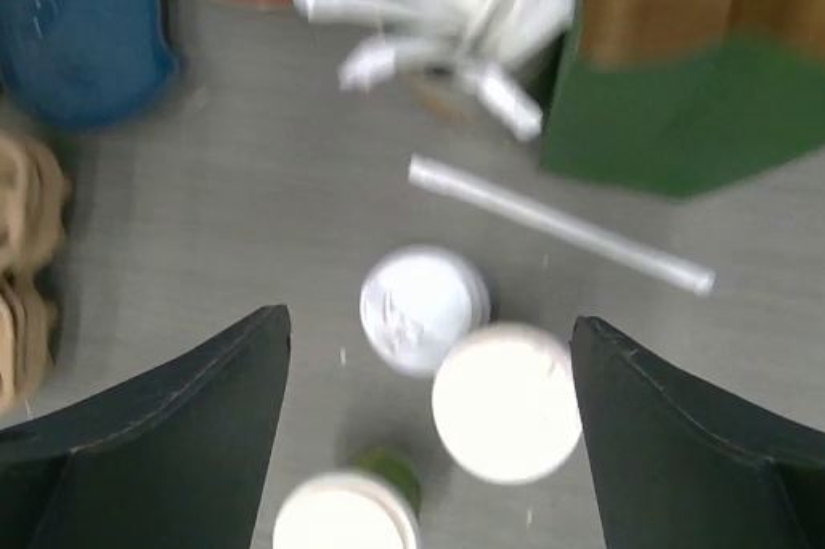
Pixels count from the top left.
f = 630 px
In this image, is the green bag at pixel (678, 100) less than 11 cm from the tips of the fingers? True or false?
false
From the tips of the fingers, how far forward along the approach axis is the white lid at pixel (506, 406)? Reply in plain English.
8.2 cm from the fingertips.
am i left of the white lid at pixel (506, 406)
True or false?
true
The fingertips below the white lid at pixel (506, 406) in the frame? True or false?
False.
